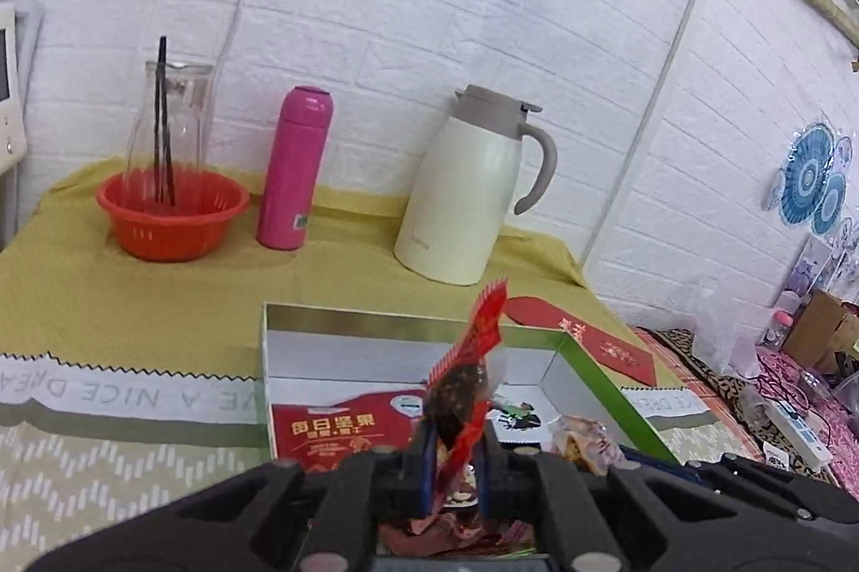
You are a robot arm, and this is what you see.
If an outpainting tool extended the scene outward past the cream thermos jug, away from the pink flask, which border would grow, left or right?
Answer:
right
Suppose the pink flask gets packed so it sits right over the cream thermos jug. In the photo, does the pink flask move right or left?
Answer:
right
